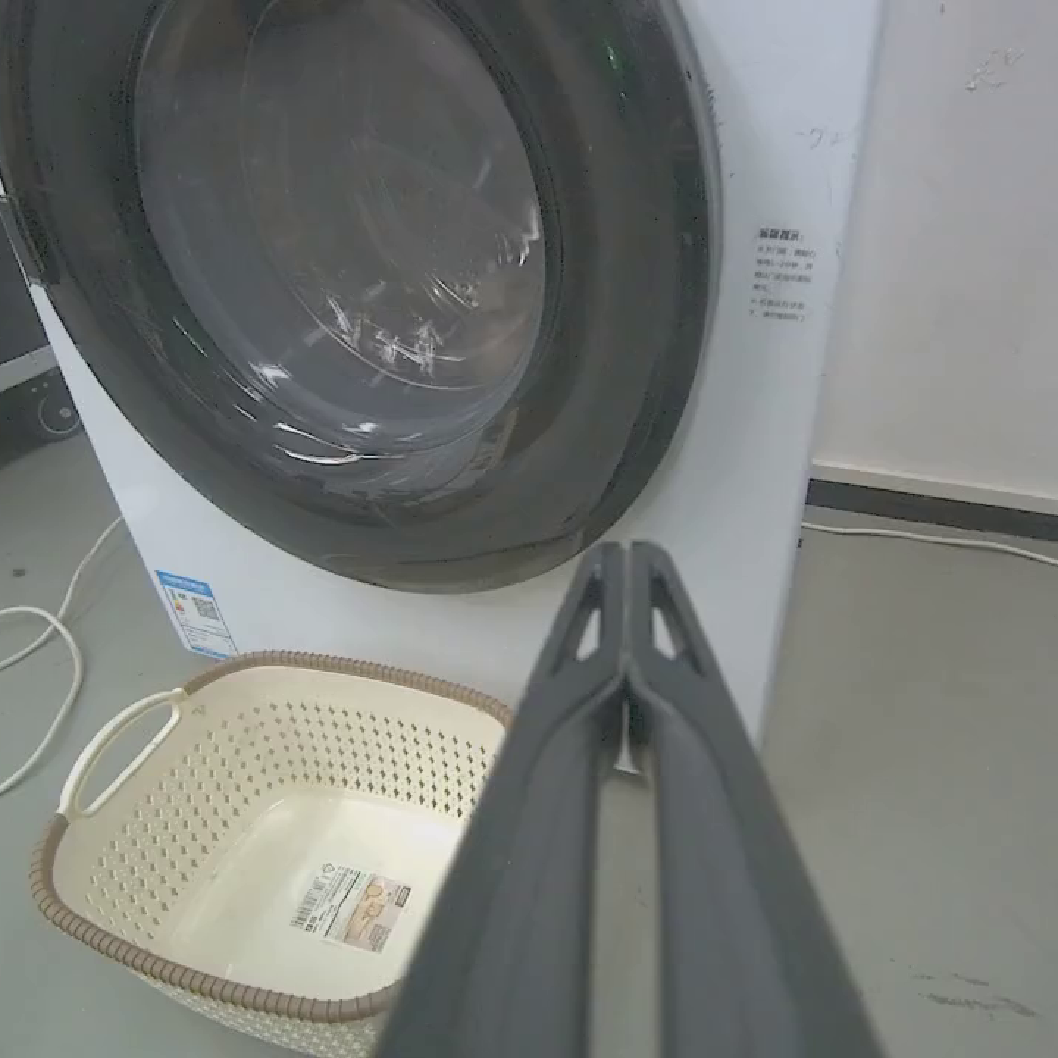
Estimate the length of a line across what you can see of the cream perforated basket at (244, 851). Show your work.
Real size ≈ 25.0 cm
Endpoints: (182, 1003), (325, 657)
Apparent size = √((325 - 182)² + (1003 - 657)²) = 374 px
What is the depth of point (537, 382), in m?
0.406
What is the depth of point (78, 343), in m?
0.520
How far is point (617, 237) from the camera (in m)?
0.338
